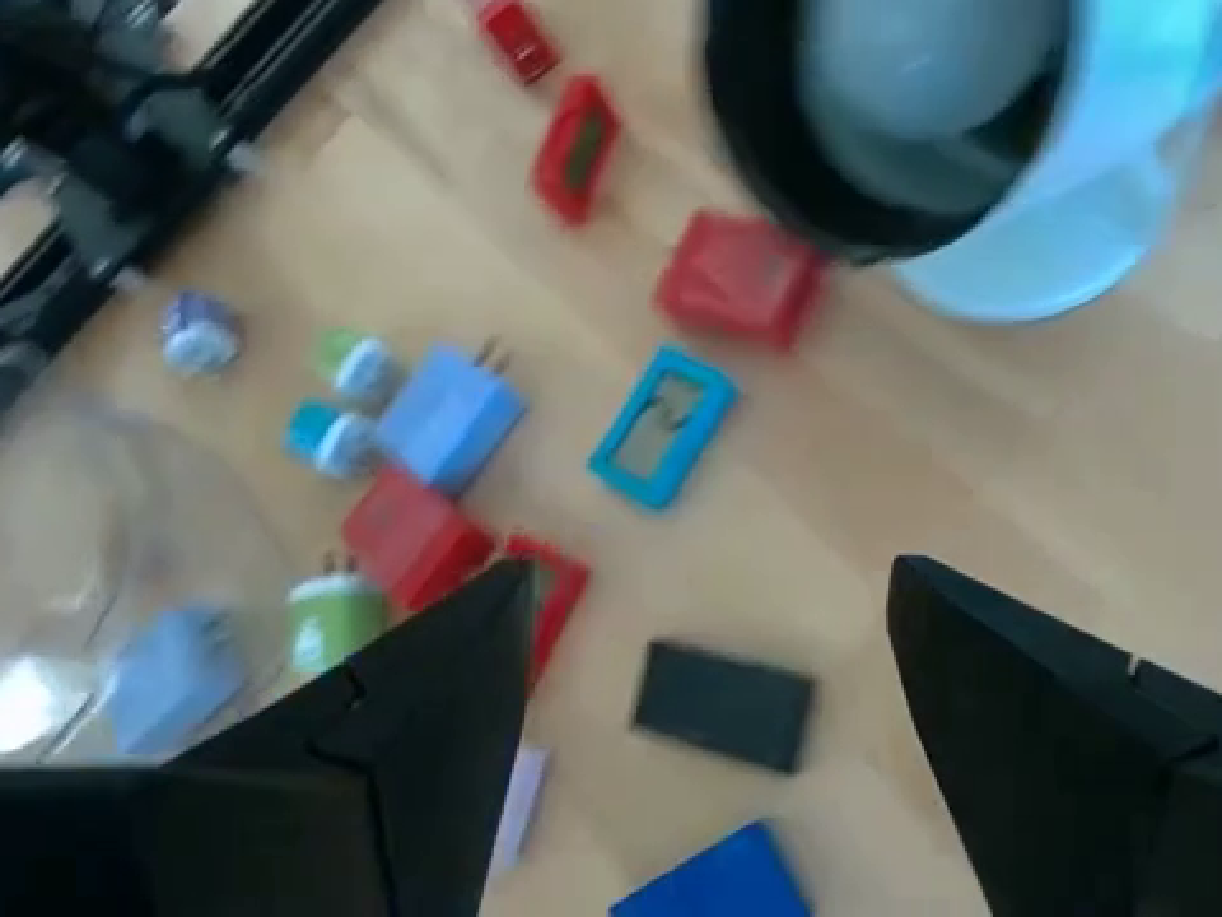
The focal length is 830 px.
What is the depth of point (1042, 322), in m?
0.31
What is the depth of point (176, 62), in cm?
59.4
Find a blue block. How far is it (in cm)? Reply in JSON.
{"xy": [456, 408], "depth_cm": 36.8}
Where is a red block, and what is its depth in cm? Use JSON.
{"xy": [739, 281], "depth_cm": 33.5}
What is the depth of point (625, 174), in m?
0.41
